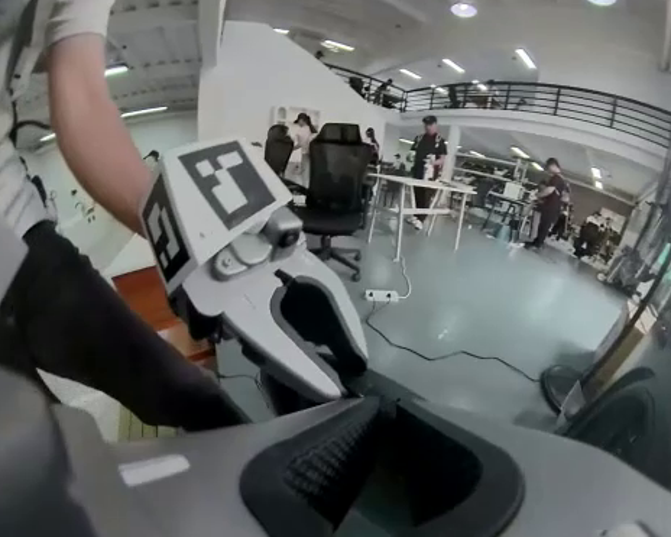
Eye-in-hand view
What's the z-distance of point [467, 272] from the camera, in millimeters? It's roughly 1832 mm from the lens.
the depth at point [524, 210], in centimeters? 277.3 cm or so.
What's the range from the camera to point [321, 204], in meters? Close to 1.807 m.
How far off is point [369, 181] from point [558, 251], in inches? Best guess: 159.1 in.
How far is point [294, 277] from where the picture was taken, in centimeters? It's about 17.5 cm away.
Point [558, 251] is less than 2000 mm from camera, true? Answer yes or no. no
